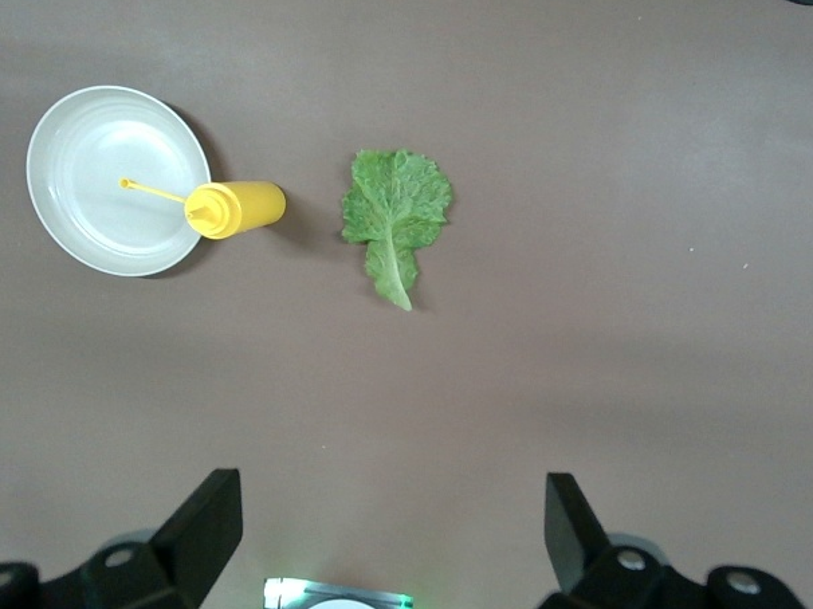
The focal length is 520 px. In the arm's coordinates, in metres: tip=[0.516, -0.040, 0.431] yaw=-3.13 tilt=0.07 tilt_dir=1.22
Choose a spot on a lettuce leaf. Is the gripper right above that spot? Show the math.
Lettuce leaf: at (397, 199)
Spot straight below the gripper: (429, 277)
Error right in the image ≈ -0.032 m
Error up in the image ≈ 0.088 m
Image right, in the arm's axes = (cos(yaw), sin(yaw)) = (cos(-3.13), sin(-3.13)) = (-1.000, -0.012)
Image up, in the arm's axes = (-sin(yaw), cos(yaw)) = (0.012, -1.000)
Move = error right · image right + error up · image up = -0.032 · (-1.000, -0.012) + 0.088 · (0.012, -1.000) = (0.033, -0.088) m
Goal = tip + move = (0.516, -0.040) + (0.033, -0.088) = (0.549, -0.128) m
Length of the move = √(0.033² + (-0.088)²) = 0.094 m
Lined up (within 0.02 m)? 0.094 ≥ 0.02, so no
